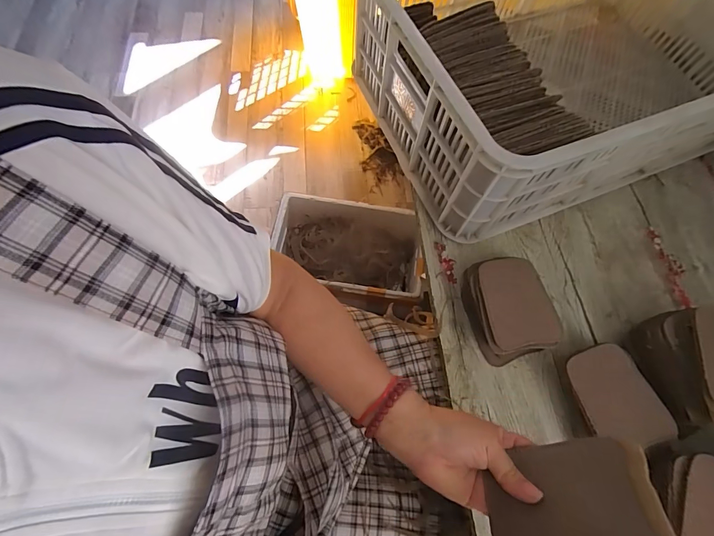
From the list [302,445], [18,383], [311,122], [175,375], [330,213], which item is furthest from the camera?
[311,122]

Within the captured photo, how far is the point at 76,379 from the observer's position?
0.551 feet

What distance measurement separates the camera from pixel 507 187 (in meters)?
0.447

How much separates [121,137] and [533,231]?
56.4cm

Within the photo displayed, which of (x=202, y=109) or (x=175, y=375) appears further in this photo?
(x=202, y=109)

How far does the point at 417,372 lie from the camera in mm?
500

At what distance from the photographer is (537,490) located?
310 mm

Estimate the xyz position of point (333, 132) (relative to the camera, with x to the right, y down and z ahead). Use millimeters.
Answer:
(-94, -533, 1455)

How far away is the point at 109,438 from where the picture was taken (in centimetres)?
18.2

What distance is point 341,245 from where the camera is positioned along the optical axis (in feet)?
3.351

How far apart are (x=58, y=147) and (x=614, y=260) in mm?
679

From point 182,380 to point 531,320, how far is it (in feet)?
1.359

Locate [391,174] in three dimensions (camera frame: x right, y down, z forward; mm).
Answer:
(124, -337, 1329)

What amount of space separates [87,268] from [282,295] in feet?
0.685

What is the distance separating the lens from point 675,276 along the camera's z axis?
57.6 cm

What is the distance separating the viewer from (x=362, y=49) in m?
0.632

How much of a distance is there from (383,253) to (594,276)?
54.1 cm

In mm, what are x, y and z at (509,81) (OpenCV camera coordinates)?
(184, -225, 449)

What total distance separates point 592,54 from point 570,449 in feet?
2.629

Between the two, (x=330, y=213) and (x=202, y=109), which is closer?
(x=330, y=213)

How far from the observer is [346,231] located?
103.6 cm

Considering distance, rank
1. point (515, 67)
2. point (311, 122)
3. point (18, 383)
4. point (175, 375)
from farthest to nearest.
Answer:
point (311, 122) > point (515, 67) > point (175, 375) > point (18, 383)

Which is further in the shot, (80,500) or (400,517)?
(400,517)
